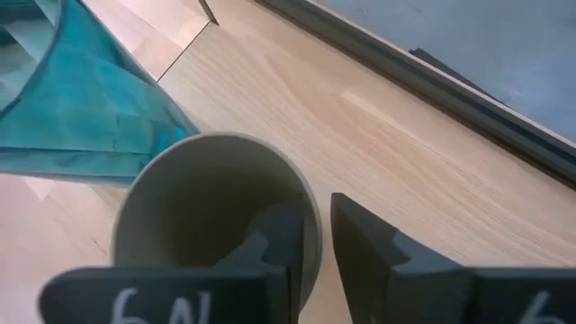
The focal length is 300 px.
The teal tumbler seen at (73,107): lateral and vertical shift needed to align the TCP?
10.1 centimeters left; 3.5 centimeters up
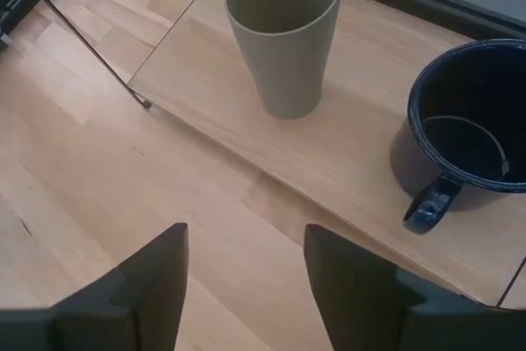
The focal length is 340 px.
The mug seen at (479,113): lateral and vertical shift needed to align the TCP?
20.1 centimeters right; 1.6 centimeters up
